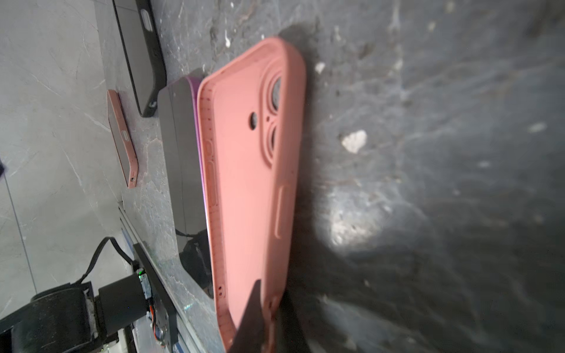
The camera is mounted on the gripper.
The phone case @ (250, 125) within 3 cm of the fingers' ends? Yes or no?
no
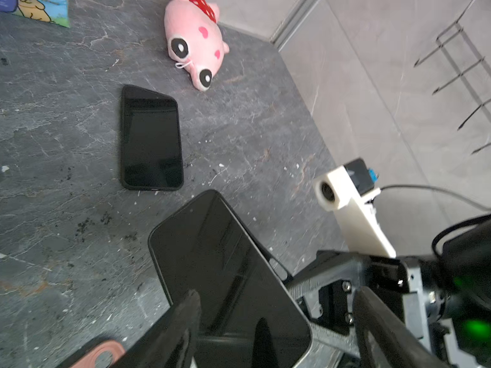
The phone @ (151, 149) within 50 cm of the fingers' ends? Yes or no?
yes
